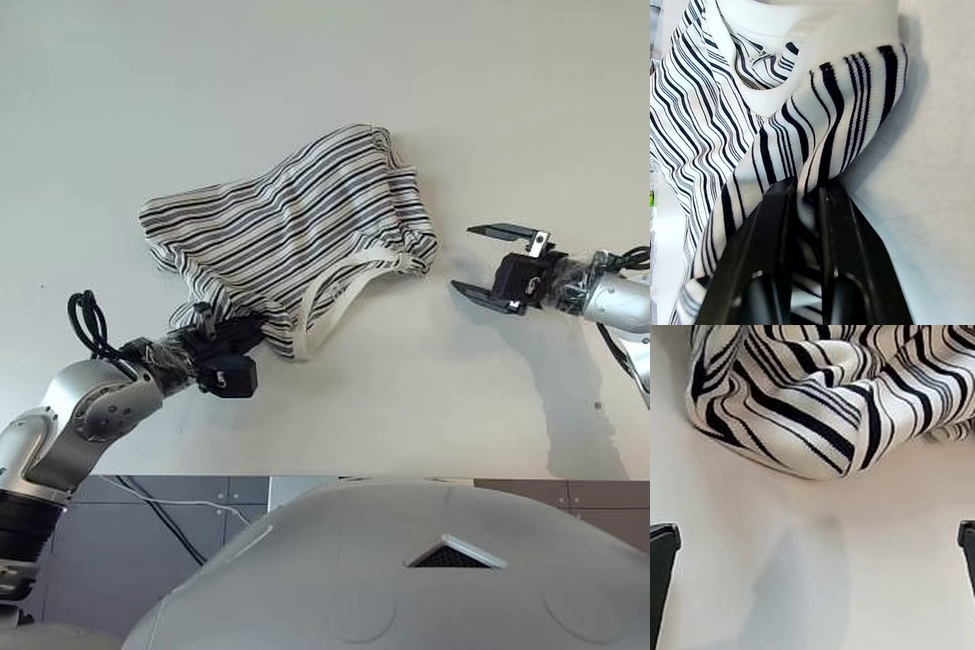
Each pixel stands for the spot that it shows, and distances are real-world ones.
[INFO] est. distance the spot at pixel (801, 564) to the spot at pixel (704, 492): 3 cm
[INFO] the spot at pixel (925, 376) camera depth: 17 cm
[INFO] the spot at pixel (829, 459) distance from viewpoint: 14 cm
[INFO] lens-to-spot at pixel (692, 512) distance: 12 cm
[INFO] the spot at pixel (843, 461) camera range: 14 cm
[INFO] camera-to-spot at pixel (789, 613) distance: 12 cm
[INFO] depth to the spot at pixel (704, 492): 12 cm
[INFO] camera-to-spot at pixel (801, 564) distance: 13 cm
